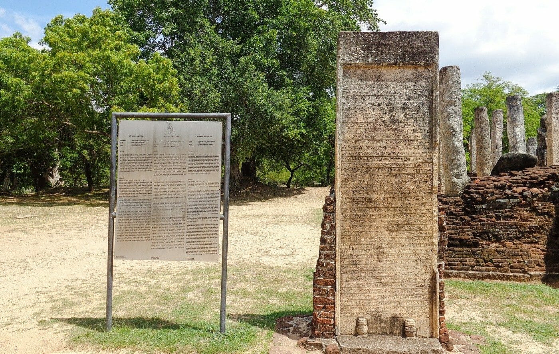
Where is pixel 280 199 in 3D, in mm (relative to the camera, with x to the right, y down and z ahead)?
(33, 1213, 20000)

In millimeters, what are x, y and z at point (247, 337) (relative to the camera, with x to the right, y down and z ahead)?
(-335, 1691, 3852)

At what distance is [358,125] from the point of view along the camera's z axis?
3.79m

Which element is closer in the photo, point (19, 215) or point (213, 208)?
point (213, 208)

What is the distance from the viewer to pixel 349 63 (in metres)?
3.77

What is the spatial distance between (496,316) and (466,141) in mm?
24673

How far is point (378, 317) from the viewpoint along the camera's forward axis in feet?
12.3

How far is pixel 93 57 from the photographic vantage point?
14.7 meters

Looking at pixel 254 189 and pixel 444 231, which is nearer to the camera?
pixel 444 231

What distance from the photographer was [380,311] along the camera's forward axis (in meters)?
3.75

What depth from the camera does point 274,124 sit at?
1700 cm

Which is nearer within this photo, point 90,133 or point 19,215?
point 19,215

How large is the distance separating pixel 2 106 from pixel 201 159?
55.9 ft

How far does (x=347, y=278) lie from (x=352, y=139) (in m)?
1.44

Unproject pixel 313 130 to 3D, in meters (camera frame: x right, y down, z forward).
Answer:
(1.84, -2.53, 19.73)

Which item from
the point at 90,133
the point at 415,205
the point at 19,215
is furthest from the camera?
the point at 90,133

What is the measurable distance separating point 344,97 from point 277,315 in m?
2.80

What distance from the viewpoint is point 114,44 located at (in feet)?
48.6

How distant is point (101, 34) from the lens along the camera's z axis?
1520 cm

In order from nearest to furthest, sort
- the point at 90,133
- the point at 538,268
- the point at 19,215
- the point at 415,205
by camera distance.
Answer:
the point at 415,205 → the point at 538,268 → the point at 19,215 → the point at 90,133

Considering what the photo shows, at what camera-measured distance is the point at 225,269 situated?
3994mm

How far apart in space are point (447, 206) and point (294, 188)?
57.8 feet

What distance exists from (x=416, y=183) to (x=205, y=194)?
7.25 ft
